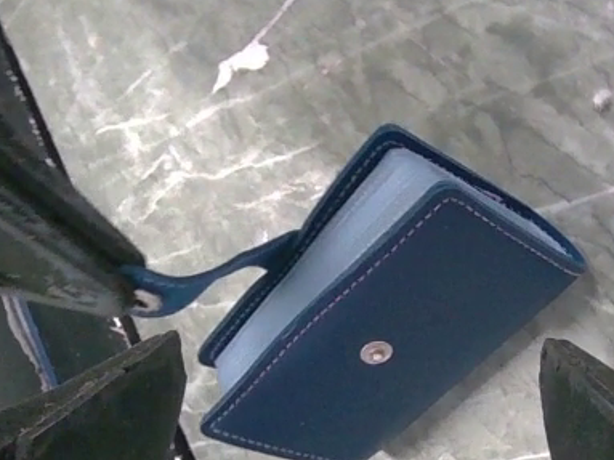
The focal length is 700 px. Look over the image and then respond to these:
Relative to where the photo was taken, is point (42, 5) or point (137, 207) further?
point (42, 5)

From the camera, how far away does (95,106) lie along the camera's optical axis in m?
0.364

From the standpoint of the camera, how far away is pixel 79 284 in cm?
16.8

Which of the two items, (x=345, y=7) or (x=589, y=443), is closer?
(x=589, y=443)

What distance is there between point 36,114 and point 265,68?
165 mm

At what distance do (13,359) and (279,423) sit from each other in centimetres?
24.3

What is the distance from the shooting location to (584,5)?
21.1cm

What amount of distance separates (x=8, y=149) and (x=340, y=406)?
0.110 metres

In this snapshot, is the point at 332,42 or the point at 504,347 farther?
the point at 332,42

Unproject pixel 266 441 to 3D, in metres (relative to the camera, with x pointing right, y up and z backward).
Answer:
(-0.011, -0.063, -0.206)

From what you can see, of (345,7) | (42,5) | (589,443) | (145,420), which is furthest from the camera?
(42,5)

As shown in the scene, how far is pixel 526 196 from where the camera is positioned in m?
0.220

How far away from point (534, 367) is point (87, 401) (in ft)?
0.502

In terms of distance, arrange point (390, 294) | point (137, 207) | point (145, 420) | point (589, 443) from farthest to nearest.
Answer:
1. point (137, 207)
2. point (390, 294)
3. point (145, 420)
4. point (589, 443)

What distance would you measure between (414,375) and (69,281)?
0.098 m

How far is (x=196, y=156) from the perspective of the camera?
317mm

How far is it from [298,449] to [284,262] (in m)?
0.060

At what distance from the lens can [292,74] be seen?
28.3 centimetres

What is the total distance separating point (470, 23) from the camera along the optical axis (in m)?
0.235

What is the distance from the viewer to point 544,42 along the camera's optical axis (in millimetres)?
218

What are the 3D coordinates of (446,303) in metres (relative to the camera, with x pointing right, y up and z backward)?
(0.038, -0.020, -0.183)

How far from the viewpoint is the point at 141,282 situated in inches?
6.78

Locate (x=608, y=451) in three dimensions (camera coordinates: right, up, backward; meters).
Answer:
(0.044, -0.032, -0.096)
